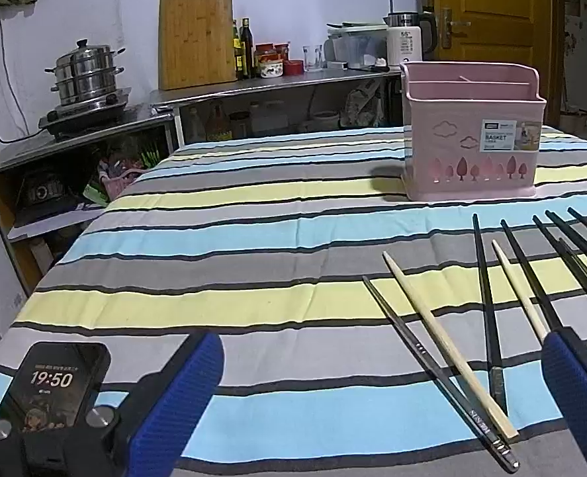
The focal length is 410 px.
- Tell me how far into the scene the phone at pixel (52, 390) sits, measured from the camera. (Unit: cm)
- 21.7 cm
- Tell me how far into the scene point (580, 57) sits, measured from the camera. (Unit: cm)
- 293.3 cm
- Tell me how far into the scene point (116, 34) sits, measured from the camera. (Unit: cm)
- 145.4 cm
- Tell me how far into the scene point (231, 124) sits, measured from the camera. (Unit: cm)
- 166.4 cm
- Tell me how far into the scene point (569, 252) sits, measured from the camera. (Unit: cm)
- 28.3 cm
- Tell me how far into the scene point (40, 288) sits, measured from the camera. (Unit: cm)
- 34.2 cm
